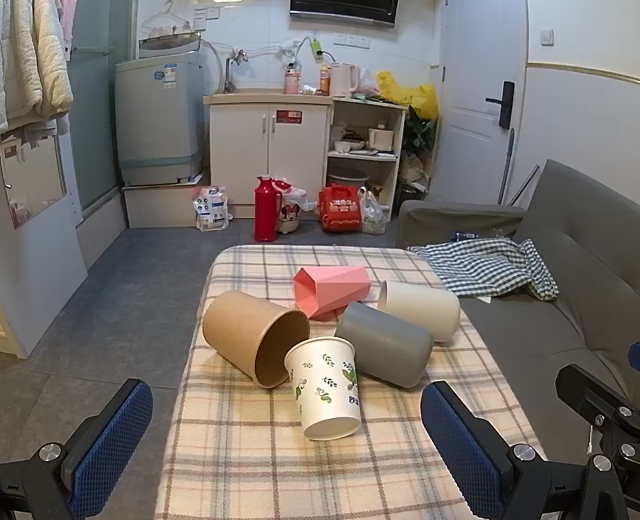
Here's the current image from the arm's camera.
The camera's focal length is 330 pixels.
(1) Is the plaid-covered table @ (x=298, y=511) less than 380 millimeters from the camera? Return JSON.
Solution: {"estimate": true}
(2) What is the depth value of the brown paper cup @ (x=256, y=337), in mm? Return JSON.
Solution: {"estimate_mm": 291}
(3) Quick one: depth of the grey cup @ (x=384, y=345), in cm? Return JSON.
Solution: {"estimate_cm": 32.9}
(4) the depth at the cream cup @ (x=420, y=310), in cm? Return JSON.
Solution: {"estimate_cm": 39.0}
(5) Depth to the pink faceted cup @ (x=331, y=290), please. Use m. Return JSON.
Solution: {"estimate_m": 0.427}
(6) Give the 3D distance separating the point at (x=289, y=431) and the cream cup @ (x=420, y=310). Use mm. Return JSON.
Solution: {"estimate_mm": 213}
